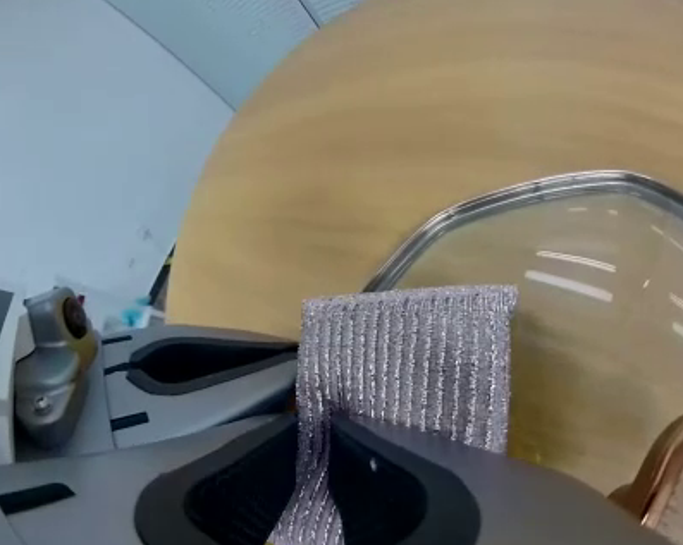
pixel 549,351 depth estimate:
103 mm.
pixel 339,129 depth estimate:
246 mm.
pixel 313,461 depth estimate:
98 mm.
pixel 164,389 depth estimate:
86 mm.
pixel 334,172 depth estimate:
221 mm.
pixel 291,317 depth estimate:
181 mm.
